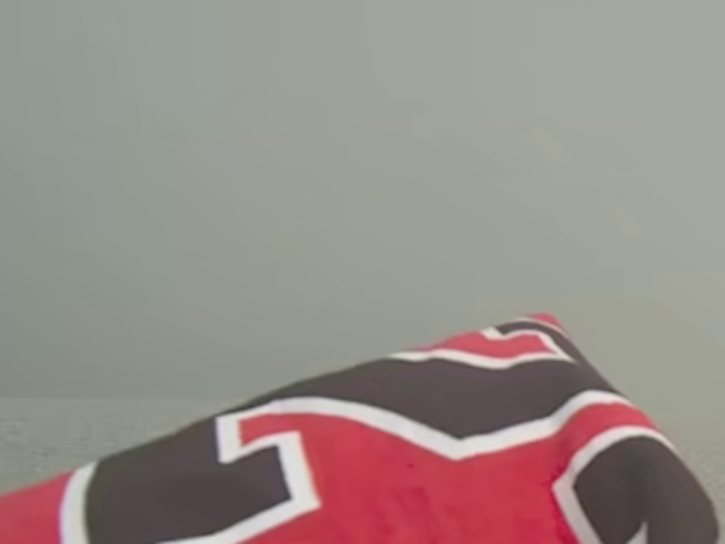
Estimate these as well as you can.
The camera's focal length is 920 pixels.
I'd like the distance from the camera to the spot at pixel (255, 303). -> The camera is separated from the spot at pixel (255, 303) by 584 mm.
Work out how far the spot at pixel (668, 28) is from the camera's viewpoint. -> Measured from the camera, the spot at pixel (668, 28) is 515 mm away.
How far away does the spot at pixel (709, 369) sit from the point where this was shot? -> The camera is separated from the spot at pixel (709, 369) by 597 mm.
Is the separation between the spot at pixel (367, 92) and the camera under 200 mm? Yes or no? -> no
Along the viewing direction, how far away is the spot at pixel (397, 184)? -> The camera is separated from the spot at pixel (397, 184) by 555 mm.
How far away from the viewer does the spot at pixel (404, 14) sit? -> In this image, the depth of the spot at pixel (404, 14) is roughly 520 mm.
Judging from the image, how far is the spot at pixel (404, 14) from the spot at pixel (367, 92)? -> A string stretched from the spot at pixel (404, 14) to the spot at pixel (367, 92) would measure 43 mm.
